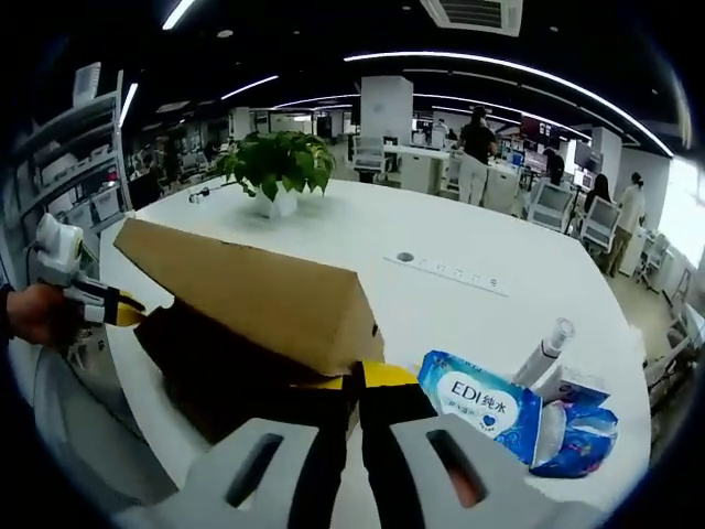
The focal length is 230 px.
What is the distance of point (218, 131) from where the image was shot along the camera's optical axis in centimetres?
463.1

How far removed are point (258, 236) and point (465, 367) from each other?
1.954ft

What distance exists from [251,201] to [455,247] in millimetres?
821

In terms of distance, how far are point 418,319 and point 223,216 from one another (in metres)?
0.772

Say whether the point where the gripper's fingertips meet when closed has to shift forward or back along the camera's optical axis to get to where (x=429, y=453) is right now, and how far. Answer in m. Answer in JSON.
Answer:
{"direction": "back", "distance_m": 0.084}

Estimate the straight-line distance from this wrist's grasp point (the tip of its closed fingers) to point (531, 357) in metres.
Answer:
0.247

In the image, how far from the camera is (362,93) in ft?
14.614

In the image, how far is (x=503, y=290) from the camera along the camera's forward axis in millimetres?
418

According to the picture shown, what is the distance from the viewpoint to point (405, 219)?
28.32 inches

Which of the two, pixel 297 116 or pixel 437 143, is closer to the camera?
pixel 437 143

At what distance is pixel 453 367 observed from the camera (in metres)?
0.239

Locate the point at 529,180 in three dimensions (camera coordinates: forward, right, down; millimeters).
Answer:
(2283, 2315, -1060)

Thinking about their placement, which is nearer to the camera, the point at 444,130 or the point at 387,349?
the point at 387,349

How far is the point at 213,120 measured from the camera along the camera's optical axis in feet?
14.439

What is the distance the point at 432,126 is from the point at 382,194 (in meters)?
4.912

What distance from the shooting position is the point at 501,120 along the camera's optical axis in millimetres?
4078

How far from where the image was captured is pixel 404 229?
2.141ft

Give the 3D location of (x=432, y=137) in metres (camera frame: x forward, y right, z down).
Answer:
(4.380, 1.725, -2.706)

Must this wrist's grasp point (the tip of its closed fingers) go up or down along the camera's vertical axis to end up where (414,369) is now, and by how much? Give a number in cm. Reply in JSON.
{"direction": "down", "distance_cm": 9.3}

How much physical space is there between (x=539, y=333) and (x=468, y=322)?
15.3 cm

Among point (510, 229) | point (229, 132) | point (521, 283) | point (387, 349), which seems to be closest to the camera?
point (387, 349)

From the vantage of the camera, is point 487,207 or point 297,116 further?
point 297,116

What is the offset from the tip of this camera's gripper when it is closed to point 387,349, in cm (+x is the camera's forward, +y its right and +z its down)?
(18.6, 3.7, 7.3)

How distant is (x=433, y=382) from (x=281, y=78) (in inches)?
240.46

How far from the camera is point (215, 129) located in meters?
4.546

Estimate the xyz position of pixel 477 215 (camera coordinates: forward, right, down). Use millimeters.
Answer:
(788, 473, -172)

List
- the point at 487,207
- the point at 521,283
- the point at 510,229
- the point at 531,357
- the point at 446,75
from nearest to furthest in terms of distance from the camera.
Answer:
the point at 531,357
the point at 521,283
the point at 510,229
the point at 487,207
the point at 446,75
